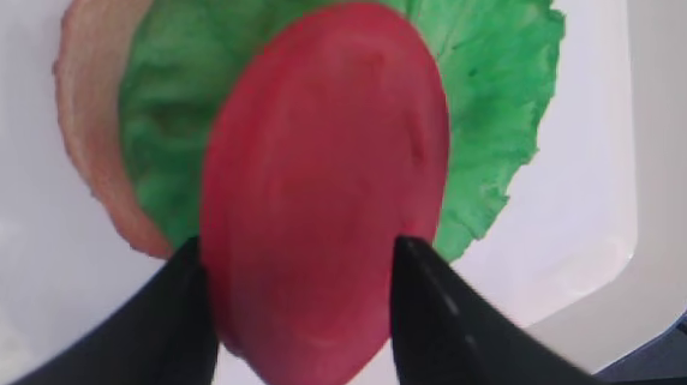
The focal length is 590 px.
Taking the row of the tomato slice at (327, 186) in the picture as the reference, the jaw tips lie below it.
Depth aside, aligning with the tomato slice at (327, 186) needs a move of 0.003 meters right and 0.018 meters up.
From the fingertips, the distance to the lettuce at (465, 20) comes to 0.068 meters.
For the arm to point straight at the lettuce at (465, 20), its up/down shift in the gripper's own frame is 0.042 meters up.
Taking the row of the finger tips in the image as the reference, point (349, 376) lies below it.
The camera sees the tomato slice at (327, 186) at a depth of 0.112 meters.
